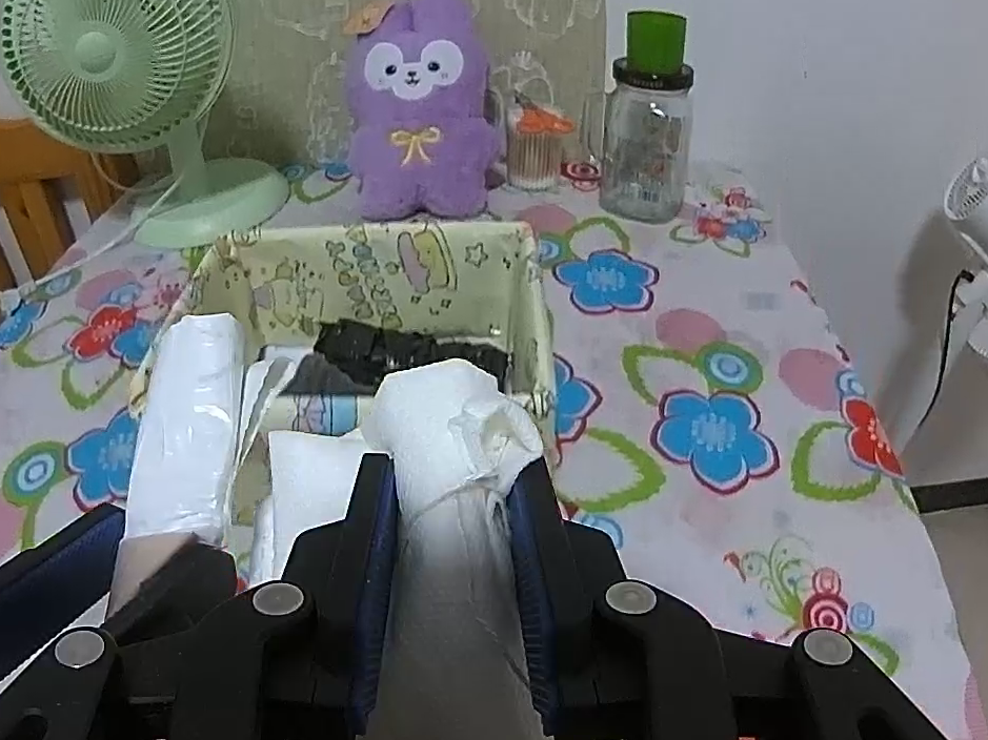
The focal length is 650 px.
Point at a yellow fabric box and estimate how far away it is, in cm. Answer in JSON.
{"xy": [372, 264], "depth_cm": 39.8}
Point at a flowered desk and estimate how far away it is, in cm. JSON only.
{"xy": [720, 391], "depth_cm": 39.7}
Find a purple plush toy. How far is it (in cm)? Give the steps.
Location: (420, 106)
Endpoints: (349, 110), (485, 102)
Apparent size = √((485 − 349)² + (110 − 102)²) = 136 px
True size ≈ 12.7 cm
Distance = focal length × true size / apparent size = 650 × 12.7 / 136 = 60.7 cm
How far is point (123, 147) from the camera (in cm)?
51.4
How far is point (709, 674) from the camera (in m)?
0.062
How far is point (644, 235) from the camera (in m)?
0.560
